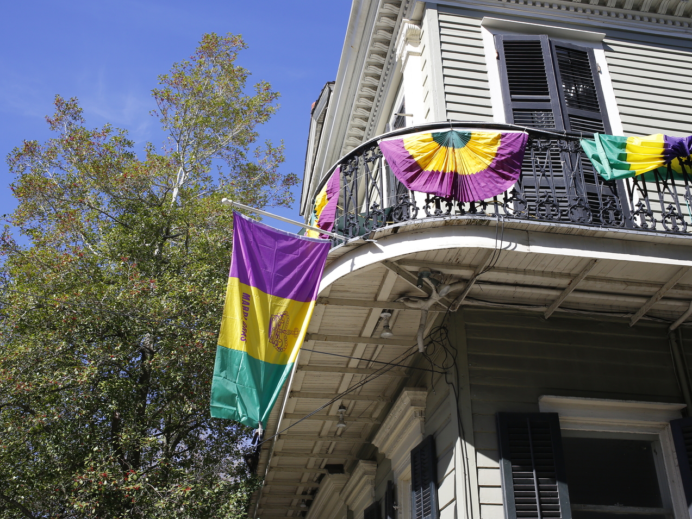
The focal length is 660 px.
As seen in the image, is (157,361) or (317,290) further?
(157,361)

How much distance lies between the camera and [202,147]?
671 inches

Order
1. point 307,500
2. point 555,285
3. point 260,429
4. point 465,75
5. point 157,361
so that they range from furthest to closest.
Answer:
point 307,500
point 157,361
point 465,75
point 555,285
point 260,429

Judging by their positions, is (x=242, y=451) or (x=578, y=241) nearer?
(x=578, y=241)

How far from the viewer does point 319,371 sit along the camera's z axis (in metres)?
7.99

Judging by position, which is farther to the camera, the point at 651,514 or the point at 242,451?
the point at 242,451

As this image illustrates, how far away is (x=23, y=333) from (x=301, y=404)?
5.63 metres

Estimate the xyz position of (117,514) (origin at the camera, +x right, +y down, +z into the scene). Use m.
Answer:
(-3.27, 3.65, 9.31)

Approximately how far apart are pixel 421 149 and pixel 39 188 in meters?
10.7

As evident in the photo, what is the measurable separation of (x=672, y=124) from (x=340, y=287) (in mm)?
5229

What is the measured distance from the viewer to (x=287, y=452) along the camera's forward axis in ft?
33.9

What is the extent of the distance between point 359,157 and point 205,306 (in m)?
5.14

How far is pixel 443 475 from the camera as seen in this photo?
21.5 ft

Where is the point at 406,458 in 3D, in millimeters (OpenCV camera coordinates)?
(730, 2418, 7965)

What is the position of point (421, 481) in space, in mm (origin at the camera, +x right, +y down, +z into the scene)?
(805, 2382, 7060)

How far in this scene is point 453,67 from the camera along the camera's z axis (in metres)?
8.49

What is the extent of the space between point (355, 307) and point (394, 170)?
4.99 ft

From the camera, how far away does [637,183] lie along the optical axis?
683 cm

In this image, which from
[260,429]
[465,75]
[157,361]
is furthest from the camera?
[157,361]

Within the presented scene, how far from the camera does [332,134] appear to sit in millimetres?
12810

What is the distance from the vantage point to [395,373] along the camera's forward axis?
8.28 meters

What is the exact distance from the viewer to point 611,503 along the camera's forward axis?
6.79 metres

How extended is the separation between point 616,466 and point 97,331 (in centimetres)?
833
